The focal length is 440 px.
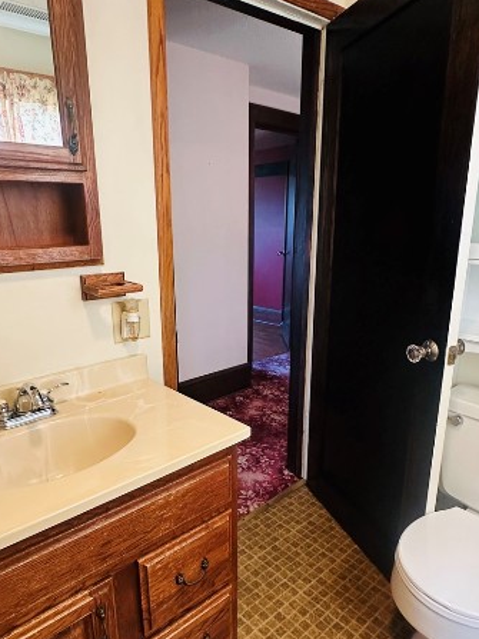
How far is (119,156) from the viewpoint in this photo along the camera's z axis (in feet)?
4.27

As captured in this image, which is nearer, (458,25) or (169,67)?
(458,25)

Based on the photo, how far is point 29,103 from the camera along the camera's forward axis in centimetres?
112

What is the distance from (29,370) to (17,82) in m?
0.73

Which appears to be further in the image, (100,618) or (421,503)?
(421,503)

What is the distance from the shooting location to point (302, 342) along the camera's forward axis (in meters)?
2.15

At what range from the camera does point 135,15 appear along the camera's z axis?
1280mm

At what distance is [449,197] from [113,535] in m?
1.23

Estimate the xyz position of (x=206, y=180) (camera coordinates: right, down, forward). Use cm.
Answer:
(-23, -90, 297)

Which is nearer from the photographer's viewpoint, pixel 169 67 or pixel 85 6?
pixel 85 6

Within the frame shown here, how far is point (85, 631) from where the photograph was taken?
86 centimetres

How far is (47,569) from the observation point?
0.79 meters

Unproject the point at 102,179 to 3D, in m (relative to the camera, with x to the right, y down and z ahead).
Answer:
(-0.40, -0.39, 1.28)

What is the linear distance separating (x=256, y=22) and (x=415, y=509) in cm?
235

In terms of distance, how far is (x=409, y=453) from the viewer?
59.1 inches

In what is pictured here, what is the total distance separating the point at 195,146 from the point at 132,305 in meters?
1.83

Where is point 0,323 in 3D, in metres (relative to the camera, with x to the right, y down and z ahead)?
(-0.63, 0.02, 1.13)

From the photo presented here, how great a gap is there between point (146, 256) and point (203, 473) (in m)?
0.71

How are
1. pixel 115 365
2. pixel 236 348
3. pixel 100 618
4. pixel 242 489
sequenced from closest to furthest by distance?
pixel 100 618, pixel 115 365, pixel 242 489, pixel 236 348

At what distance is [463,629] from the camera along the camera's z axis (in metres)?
1.10

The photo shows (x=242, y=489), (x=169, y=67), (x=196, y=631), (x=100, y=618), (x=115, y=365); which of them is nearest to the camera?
(x=100, y=618)

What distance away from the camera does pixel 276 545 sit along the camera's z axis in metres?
1.84

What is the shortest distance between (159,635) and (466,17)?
1.74 meters
